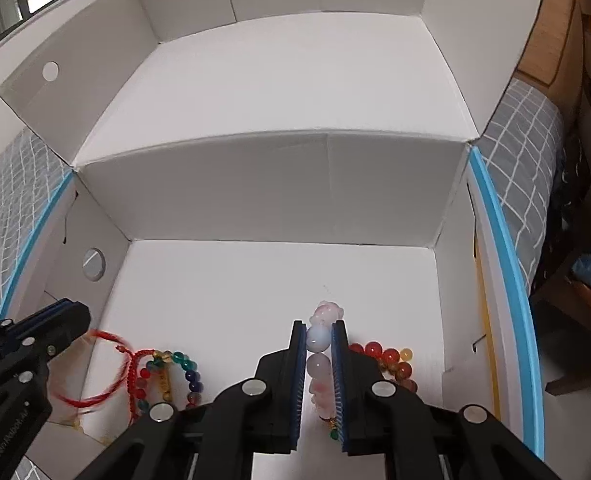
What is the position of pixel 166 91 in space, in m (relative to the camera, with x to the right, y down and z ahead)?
(-0.122, -0.139, 0.233)

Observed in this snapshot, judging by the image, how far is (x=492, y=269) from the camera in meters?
0.125

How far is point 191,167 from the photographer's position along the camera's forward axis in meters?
0.211

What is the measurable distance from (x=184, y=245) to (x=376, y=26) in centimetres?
30.3

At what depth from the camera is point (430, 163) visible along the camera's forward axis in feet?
0.578

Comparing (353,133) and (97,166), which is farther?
(97,166)

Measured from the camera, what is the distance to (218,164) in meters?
0.206

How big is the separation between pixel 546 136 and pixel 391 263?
16.42 inches

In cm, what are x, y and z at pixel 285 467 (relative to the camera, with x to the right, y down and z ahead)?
(-1.1, 15.9, 16.4)

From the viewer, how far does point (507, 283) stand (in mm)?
109

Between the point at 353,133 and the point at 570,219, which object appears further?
the point at 570,219

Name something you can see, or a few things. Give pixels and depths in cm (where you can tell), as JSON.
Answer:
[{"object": "cord bracelet", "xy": [96, 368]}, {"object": "cardboard box", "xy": [265, 185], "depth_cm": 21.8}]

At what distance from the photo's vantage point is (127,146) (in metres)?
0.204

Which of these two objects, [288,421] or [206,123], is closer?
[288,421]

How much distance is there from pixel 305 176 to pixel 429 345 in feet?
0.520

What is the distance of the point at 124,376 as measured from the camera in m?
0.217

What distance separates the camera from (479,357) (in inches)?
5.15

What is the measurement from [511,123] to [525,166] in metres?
0.092
